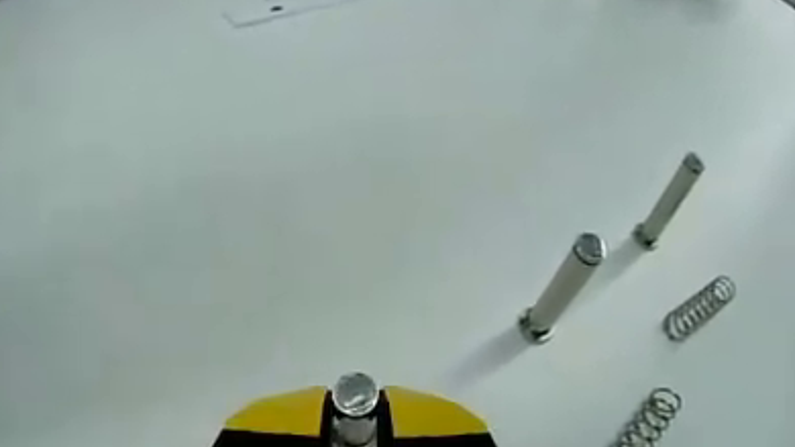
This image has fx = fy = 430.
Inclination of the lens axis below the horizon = 51°
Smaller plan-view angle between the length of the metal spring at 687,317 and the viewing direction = 65°
